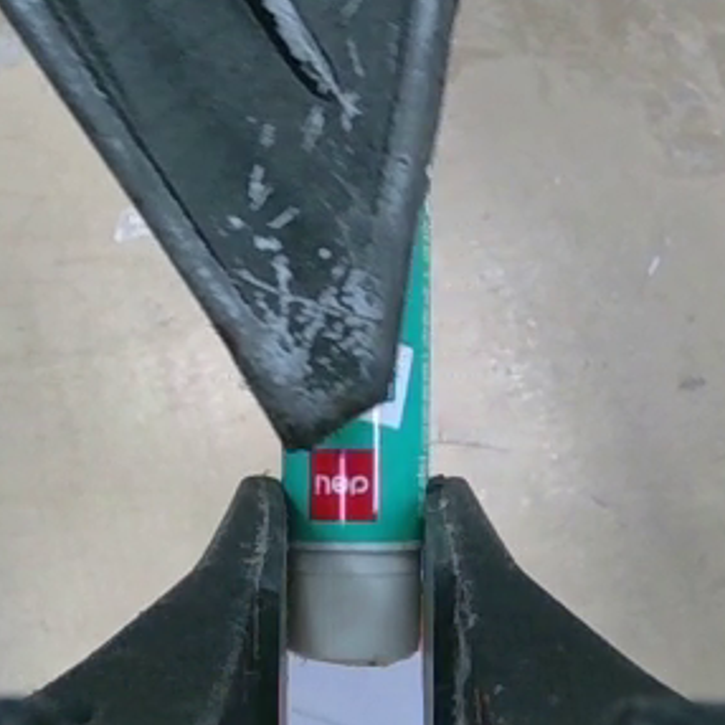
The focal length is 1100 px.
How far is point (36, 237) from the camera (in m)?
0.451
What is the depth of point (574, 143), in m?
0.477
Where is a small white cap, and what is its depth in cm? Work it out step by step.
Position in the image: (356, 584)
Edges: (356, 548), (356, 665)
Apparent size = 665 - 548 = 117 px
Actual size ≈ 1.5 cm
Depth = focal length * actual size / apparent size = 1100 * 1.5 / 117 = 14.1 cm
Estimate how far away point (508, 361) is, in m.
0.438
